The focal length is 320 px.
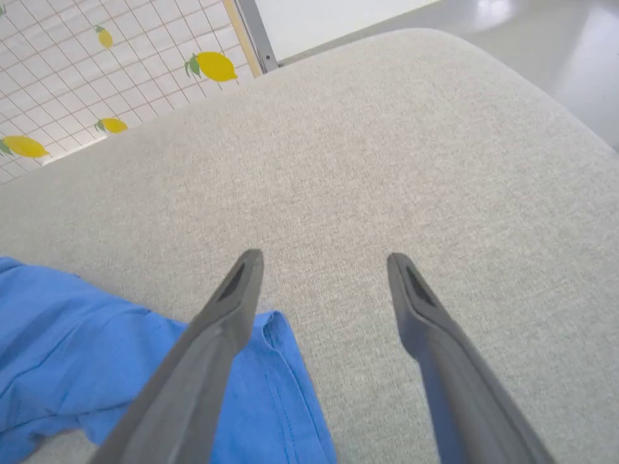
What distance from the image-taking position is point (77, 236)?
0.986 ft

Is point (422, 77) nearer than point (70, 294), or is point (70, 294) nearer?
point (70, 294)

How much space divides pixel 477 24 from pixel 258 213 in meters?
1.184

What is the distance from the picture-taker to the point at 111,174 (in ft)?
1.145

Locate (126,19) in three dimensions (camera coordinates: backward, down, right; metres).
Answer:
(-0.701, -0.480, -0.411)

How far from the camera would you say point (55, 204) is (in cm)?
34.4

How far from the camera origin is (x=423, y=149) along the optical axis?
0.868 feet

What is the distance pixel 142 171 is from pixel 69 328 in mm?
190

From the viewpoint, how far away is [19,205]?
366 mm

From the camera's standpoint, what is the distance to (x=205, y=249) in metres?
0.253

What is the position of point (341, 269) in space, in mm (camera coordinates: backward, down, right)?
(-219, 26, 23)

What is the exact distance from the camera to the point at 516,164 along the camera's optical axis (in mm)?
240

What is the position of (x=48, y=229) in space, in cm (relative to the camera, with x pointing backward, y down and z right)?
(-31.9, -0.2, -26.2)

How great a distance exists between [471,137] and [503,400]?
252 mm

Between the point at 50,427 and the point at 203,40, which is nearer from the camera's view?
the point at 50,427

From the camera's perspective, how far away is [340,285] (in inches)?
8.37

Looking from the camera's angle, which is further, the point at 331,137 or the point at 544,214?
the point at 331,137

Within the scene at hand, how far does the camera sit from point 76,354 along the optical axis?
0.184m

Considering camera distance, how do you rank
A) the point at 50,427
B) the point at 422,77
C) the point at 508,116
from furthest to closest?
the point at 422,77, the point at 508,116, the point at 50,427

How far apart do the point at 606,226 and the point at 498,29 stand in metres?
1.085

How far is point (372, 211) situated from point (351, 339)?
0.096 meters

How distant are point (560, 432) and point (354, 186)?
0.192 metres

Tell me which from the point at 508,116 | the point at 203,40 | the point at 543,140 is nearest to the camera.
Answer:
the point at 543,140
